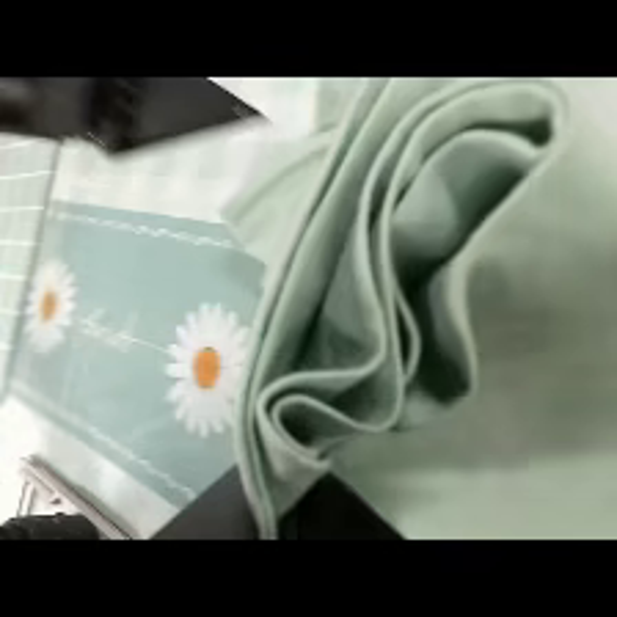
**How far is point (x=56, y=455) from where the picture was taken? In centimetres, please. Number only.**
75.6

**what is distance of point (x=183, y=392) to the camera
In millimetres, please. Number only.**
607

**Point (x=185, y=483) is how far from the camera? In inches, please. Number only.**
23.2

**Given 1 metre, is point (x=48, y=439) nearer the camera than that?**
Yes

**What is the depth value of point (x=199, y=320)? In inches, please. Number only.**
23.8

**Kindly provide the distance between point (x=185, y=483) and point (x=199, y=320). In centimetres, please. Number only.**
15.4

